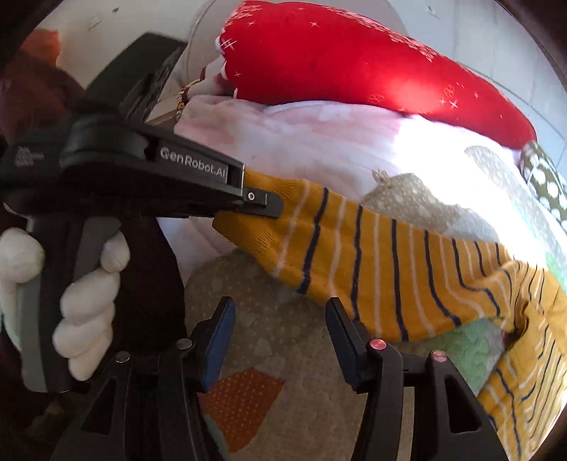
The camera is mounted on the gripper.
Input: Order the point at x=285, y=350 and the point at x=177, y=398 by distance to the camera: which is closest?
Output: the point at x=177, y=398
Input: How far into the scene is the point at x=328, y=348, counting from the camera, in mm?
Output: 134mm
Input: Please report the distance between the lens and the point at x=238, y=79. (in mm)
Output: 366mm
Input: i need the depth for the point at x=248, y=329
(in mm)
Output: 149mm
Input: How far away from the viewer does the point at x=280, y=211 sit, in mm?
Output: 164mm
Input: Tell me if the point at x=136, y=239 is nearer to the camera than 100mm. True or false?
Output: false
